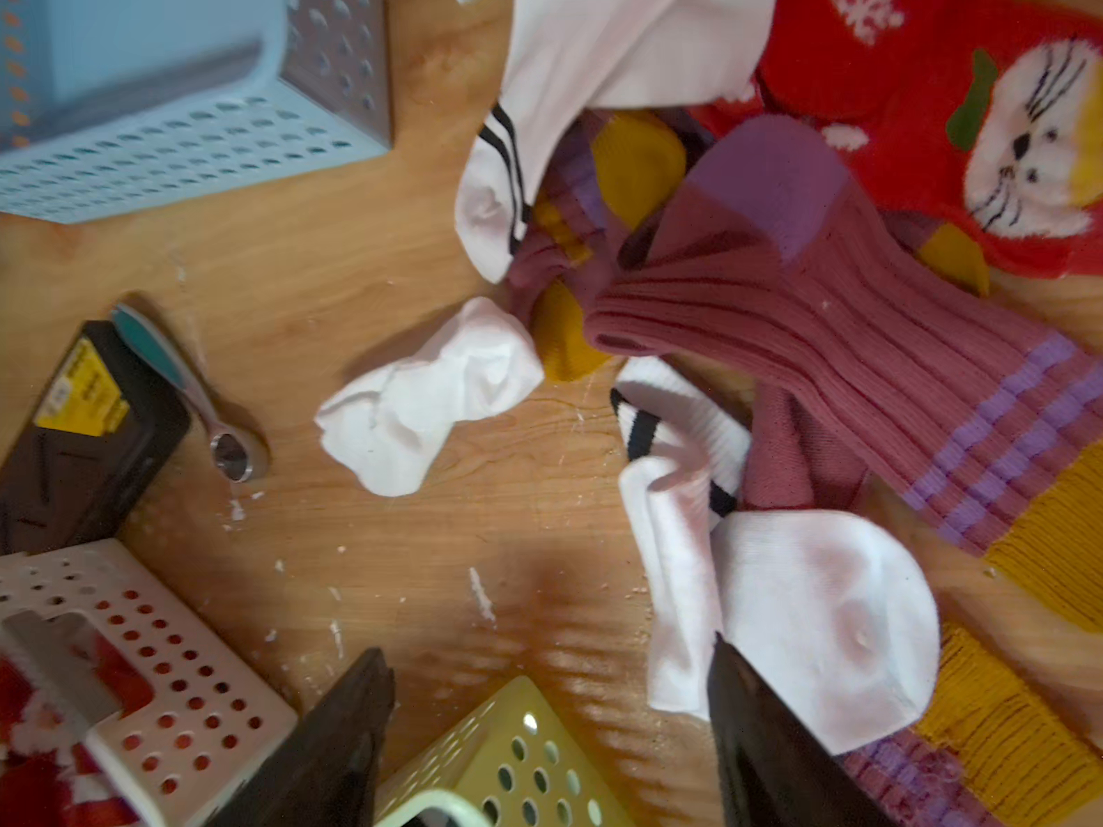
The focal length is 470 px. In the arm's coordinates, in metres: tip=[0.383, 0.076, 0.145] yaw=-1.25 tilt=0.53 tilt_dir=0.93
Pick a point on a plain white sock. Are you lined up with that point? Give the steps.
Plain white sock: at (830, 620)
Where the gripper would land: (636, 524)
Gap right in the picture ≈ 0.072 m
Gap up in the picture ≈ -0.024 m
Picture right, in the arm's axes = (cos(yaw), sin(yaw)) = (cos(-1.25), sin(-1.25)) = (0.315, -0.949)
Picture up, in the arm's axes = (-sin(yaw), cos(yaw)) = (0.949, 0.315)
Move = gap right * picture right + gap up * picture up = 0.072 * (0.315, -0.949) + (-0.024) * (0.949, 0.315) = (0.000, -0.076) m
Goal = tip + move = (0.383, 0.076) + (0.000, -0.076) = (0.383, 0.000) m
Length of the move = sqrt(0.000^2 + (-0.076)^2) = 0.076 m
Lined up (within 0.02 m)? 0.076 >= 0.02, so no
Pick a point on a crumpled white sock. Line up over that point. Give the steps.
Crumpled white sock: at (423, 410)
Where the gripper would land: (636, 524)
Gap right in the picture ≈ -0.103 m
Gap up in the picture ≈ 0.044 m
Picture right, in the arm's axes = (cos(yaw), sin(yaw)) = (cos(-1.25), sin(-1.25)) = (0.315, -0.949)
Picture up, in the arm's axes = (-sin(yaw), cos(yaw)) = (0.949, 0.315)
Move = gap right * picture right + gap up * picture up = -0.103 * (0.315, -0.949) + 0.044 * (0.949, 0.315) = (0.009, 0.112) m
Goal = tip + move = (0.383, 0.076) + (0.009, 0.112) = (0.392, 0.188) m
Length of the move = sqrt(0.009^2 + 0.112^2) = 0.112 m
Already lined up (within 0.02 m)? 0.112 >= 0.02, so no
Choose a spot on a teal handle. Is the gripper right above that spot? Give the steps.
Teal handle: at (186, 389)
Where the gripper would land: (636, 524)
Gap right in the picture ≈ -0.288 m
Gap up in the picture ≈ 0.051 m
Picture right, in the arm's axes = (cos(yaw), sin(yaw)) = (cos(-1.25), sin(-1.25)) = (0.315, -0.949)
Picture up, in the arm's axes = (-sin(yaw), cos(yaw)) = (0.949, 0.315)
Move = gap right * picture right + gap up * picture up = -0.288 * (0.315, -0.949) + 0.051 * (0.949, 0.315) = (-0.042, 0.289) m
Goal = tip + move = (0.383, 0.076) + (-0.042, 0.289) = (0.341, 0.365) m
Length of the move = sqrt((-0.042)^2 + 0.289^2) = 0.292 m
Lined up (within 0.02 m)? 0.292 >= 0.02, so no
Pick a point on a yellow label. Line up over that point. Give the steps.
Yellow label: at (85, 394)
Where the gripper would land: (636, 524)
Gap right in the picture ≈ -0.353 m
Gap up in the picture ≈ 0.048 m
Picture right, in the arm's axes = (cos(yaw), sin(yaw)) = (cos(-1.25), sin(-1.25)) = (0.315, -0.949)
Picture up, in the arm's axes = (-sin(yaw), cos(yaw)) = (0.949, 0.315)
Move = gap right * picture right + gap up * picture up = -0.353 * (0.315, -0.949) + 0.048 * (0.949, 0.315) = (-0.066, 0.350) m
Goal = tip + move = (0.383, 0.076) + (-0.066, 0.350) = (0.317, 0.426) m
Length of the move = sqrt((-0.066)^2 + 0.350^2) = 0.356 m
Already lined up (within 0.02 m)? 0.356 >= 0.02, so no
